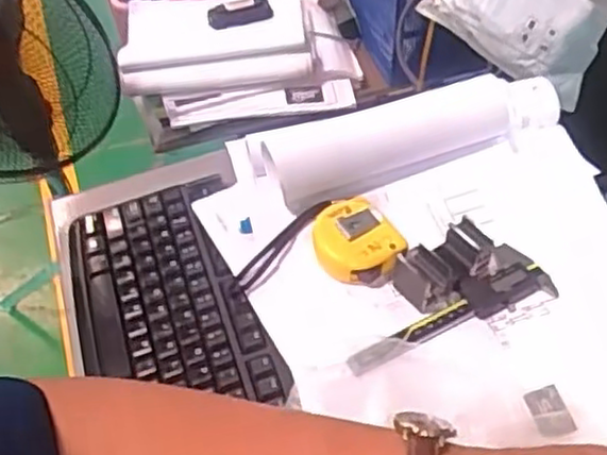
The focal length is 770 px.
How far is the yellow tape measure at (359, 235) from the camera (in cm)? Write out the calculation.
Edge pixels: (316, 216), (387, 280)
Real size ≈ 7.8 cm
Size in pixels = √((387 − 316)² + (280 − 216)²) = 96 px
Depth = focal length × real size / size in pixels = 770 × 7.8 / 96 = 62.6 cm
